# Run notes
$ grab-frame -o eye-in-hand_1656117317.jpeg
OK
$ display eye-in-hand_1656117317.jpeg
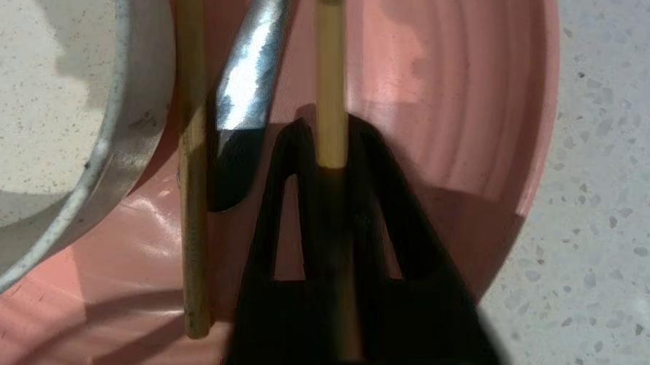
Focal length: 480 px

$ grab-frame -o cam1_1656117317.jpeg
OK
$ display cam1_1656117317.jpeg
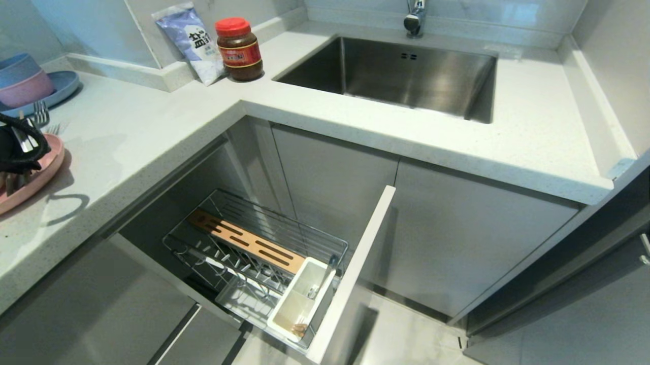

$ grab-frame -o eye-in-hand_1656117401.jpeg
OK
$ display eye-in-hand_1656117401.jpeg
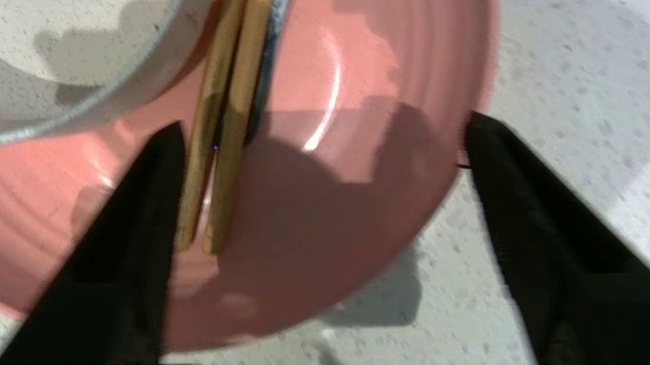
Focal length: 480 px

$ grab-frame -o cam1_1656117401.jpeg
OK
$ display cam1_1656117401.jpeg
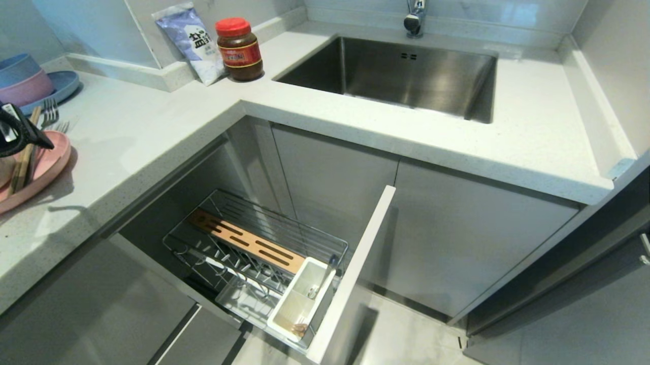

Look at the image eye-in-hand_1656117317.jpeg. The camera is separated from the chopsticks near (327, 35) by 0.113 m.
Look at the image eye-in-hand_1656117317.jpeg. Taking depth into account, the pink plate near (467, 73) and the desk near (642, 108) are 0.067 m apart.
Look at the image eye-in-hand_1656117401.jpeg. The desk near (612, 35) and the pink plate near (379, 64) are 0.097 m apart.
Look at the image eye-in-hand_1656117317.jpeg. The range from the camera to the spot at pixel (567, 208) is 0.156 m.
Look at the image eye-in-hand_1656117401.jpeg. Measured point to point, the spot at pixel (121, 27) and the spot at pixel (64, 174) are 0.057 m apart.
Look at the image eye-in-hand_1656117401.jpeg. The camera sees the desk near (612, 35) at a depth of 0.188 m.
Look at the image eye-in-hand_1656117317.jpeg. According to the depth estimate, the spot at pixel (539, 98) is 0.114 m from the camera.
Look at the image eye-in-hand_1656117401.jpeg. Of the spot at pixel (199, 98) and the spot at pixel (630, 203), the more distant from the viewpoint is the spot at pixel (630, 203).
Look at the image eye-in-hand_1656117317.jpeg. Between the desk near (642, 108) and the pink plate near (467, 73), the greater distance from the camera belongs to the desk.
